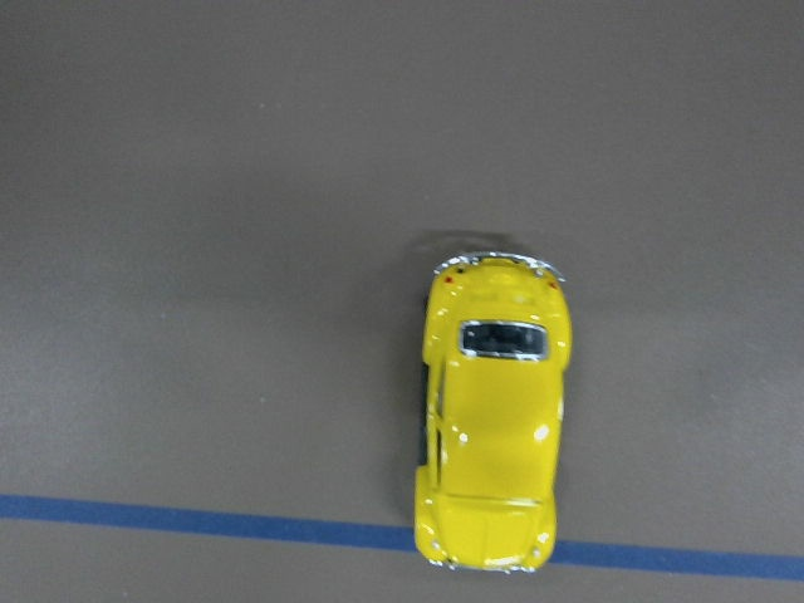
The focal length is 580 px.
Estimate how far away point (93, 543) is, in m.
0.22
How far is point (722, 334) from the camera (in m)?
0.20
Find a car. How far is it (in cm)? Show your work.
Pixel: (498, 327)
Edges: (484, 570), (502, 252)
Apparent size = √((502 − 484)² + (570 − 252)²) = 319 px
Physical size ≈ 9.7 cm
Depth = focal length × physical size ÷ apparent size = 580 × 9.7 ÷ 319 = 17.6 cm
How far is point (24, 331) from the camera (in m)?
0.21
